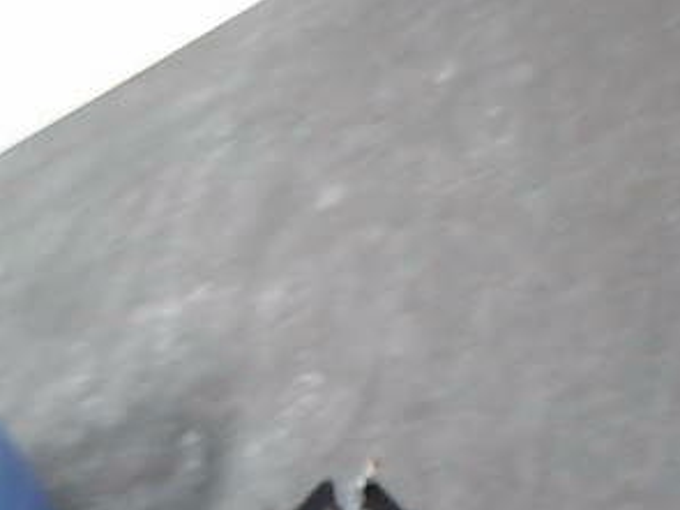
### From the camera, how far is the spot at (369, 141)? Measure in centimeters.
50.4

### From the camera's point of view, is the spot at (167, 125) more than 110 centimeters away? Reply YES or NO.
NO.

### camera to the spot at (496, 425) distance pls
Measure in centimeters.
30.9

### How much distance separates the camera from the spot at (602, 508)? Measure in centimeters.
26.5

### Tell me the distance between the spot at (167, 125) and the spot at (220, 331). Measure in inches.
11.2

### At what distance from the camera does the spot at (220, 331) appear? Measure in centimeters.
44.6

